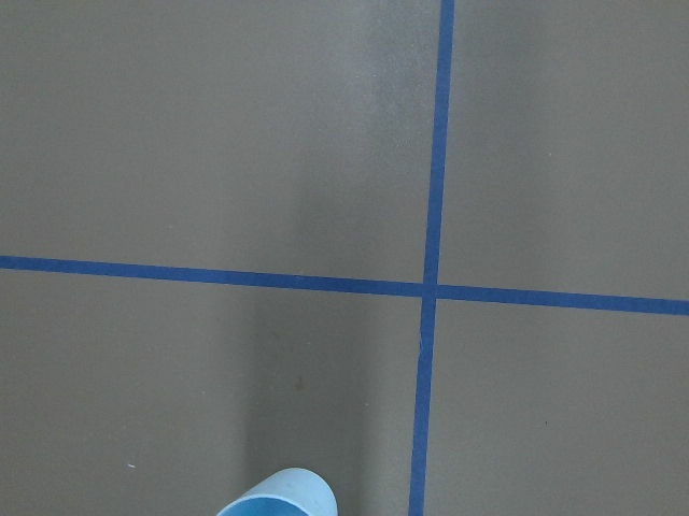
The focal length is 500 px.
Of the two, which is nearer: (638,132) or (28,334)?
(638,132)

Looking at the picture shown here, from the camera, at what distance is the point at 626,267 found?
33.9 centimetres

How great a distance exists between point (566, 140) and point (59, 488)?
45.1cm

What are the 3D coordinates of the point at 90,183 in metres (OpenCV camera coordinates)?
(-0.199, -0.057, 0.390)

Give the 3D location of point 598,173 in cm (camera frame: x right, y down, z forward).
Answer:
(17.7, -5.8, 34.7)

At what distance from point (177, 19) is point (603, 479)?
0.460m

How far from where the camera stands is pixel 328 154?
37.0 cm

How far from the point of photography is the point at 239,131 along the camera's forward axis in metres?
0.380

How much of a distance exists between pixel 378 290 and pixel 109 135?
244 mm

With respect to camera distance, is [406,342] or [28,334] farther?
[28,334]

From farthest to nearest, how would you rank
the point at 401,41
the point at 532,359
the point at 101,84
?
the point at 101,84
the point at 401,41
the point at 532,359

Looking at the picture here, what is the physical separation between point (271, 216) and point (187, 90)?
0.400ft

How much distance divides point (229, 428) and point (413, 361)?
142 mm

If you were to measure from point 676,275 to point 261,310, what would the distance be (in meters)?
0.289

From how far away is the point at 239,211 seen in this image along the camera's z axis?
37.4 cm

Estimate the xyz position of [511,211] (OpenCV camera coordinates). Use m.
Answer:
(0.118, -0.032, 0.351)

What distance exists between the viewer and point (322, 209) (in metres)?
0.367

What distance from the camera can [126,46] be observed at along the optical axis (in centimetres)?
39.7

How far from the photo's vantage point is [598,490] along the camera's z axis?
0.329 meters

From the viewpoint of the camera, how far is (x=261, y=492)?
0.248 m

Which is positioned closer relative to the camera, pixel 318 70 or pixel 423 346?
pixel 423 346

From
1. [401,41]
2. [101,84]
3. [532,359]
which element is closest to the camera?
[532,359]

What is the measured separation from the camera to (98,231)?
38.5cm
